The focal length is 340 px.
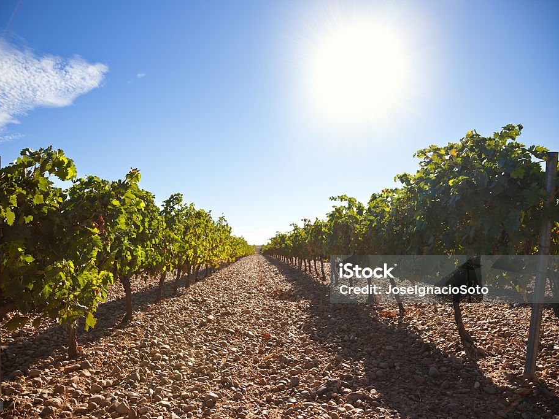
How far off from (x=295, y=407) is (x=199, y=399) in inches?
62.8

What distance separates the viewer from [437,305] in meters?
11.5

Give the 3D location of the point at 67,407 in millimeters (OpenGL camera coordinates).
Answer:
(-3082, -2876, -4863)

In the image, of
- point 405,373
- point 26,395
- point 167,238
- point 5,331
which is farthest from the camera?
point 167,238

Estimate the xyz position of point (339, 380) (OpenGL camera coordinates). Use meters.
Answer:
(1.10, -3.17, -6.36)

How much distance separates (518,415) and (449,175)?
3885 mm

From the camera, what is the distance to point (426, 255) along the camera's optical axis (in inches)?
293

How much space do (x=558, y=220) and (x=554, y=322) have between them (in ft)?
15.5

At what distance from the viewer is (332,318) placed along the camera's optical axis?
11.4 m

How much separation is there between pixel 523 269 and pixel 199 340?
729 cm

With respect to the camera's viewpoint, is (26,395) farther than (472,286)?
No

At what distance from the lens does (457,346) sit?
25.3ft

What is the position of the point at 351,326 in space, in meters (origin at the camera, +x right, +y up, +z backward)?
(2.13, -3.50, -10.24)

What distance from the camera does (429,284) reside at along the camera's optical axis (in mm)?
10717

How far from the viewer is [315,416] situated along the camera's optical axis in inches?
195

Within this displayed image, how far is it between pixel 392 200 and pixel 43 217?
28.3 feet

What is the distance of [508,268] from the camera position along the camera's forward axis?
5.92m

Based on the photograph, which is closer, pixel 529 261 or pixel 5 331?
pixel 529 261

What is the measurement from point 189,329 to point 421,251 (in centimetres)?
660

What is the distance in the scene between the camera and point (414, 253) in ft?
24.6

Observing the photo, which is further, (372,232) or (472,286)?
(372,232)

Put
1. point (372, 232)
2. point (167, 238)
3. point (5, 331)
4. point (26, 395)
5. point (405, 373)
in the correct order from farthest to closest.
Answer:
1. point (167, 238)
2. point (372, 232)
3. point (5, 331)
4. point (405, 373)
5. point (26, 395)

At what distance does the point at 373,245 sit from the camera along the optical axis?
1162cm
